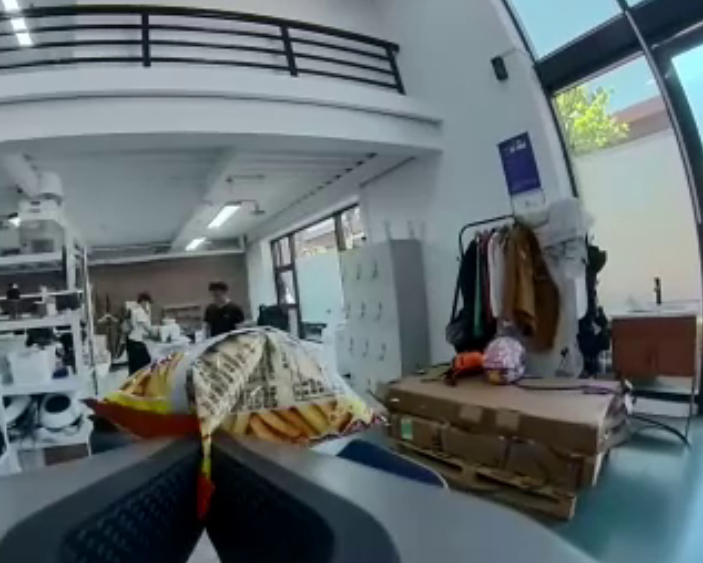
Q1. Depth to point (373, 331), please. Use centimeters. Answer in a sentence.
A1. Measured from the camera, point (373, 331) is 380.8 centimeters away.

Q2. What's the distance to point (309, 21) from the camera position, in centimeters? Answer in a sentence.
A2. From where the picture was taken, point (309, 21) is about 298.3 centimeters away.

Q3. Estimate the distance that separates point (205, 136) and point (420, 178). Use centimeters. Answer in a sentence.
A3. As the crow flies, point (205, 136) to point (420, 178) is 231.6 centimeters.

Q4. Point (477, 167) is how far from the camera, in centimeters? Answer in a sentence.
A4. Seen from the camera, point (477, 167) lies at a depth of 309.4 centimeters.

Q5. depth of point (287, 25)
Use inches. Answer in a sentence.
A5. From the lens, point (287, 25) is about 104.6 inches away.

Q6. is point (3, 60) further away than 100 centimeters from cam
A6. Yes.

